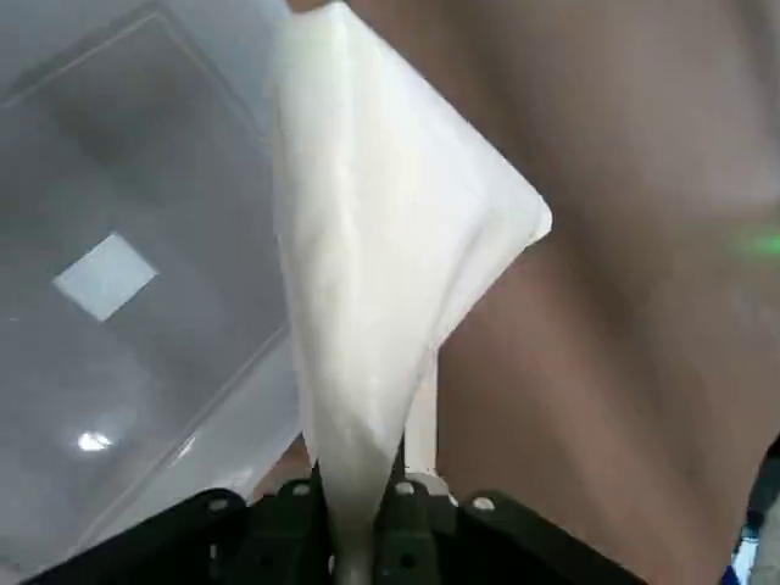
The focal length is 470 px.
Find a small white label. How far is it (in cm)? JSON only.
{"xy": [106, 276], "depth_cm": 29.5}
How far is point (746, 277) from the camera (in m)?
0.783
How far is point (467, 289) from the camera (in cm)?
18.1
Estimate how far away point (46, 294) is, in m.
0.279
